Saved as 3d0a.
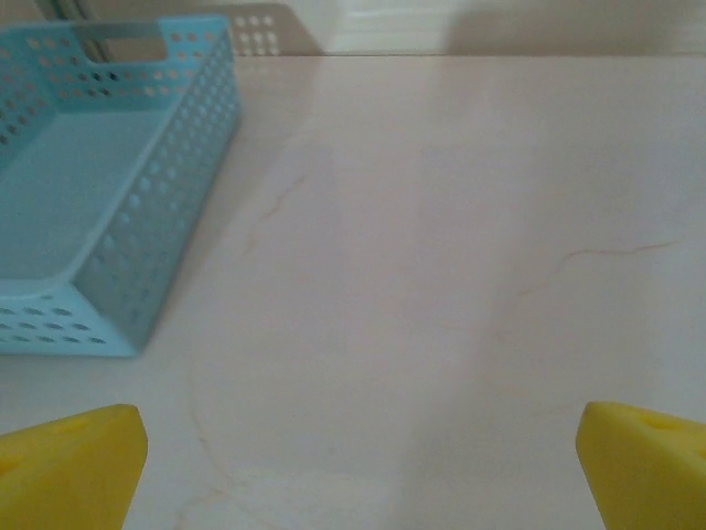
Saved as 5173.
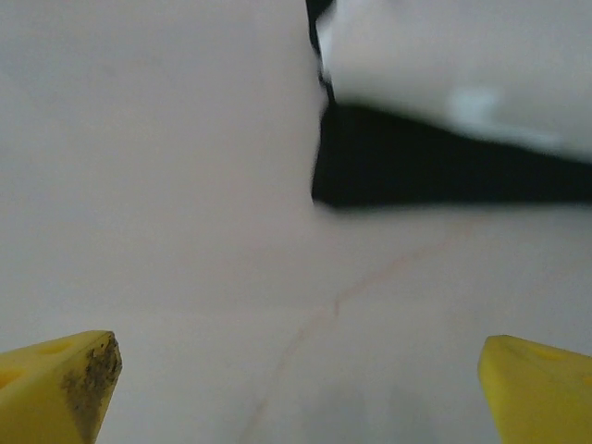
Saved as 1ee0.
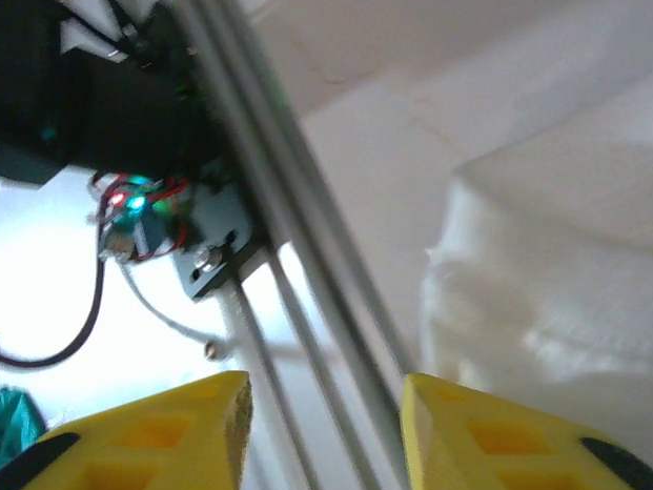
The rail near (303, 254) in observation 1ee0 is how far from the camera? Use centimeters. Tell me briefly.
Roughly 18.9cm from the viewpoint.

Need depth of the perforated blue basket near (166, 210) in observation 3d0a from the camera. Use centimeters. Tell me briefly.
About 26.7cm.

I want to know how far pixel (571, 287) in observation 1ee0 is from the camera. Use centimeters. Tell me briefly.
I'd estimate 11.9cm.

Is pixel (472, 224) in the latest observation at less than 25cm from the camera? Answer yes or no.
Yes.

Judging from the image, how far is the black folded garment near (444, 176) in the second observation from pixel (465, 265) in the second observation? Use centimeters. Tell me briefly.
It comes to 4.7cm.

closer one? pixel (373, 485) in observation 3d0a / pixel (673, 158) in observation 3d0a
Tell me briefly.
That would be pixel (373, 485) in observation 3d0a.

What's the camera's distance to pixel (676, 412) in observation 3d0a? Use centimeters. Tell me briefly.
Maybe 21.3cm.

